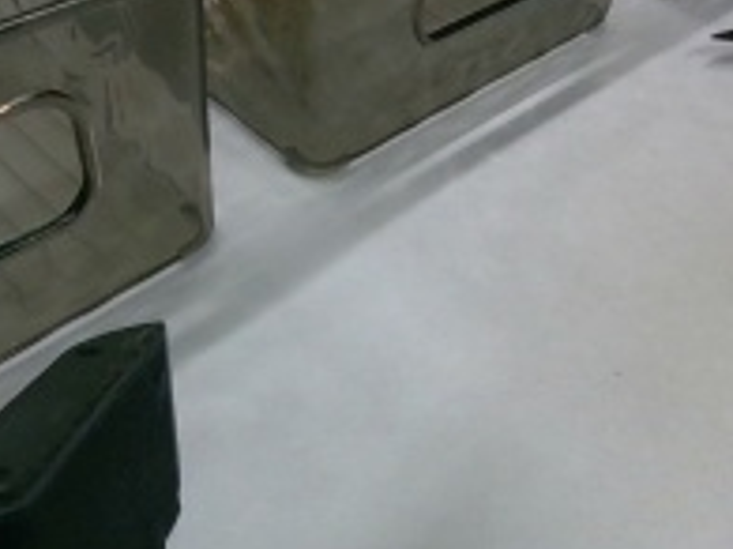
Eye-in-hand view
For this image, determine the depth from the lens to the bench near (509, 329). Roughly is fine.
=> 0.20 m.
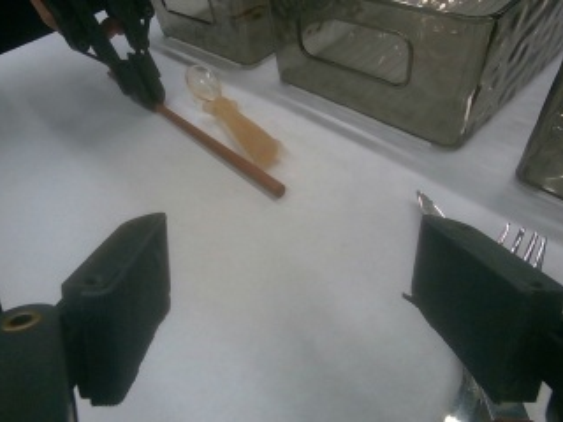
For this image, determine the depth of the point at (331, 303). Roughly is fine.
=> 0.17 m.
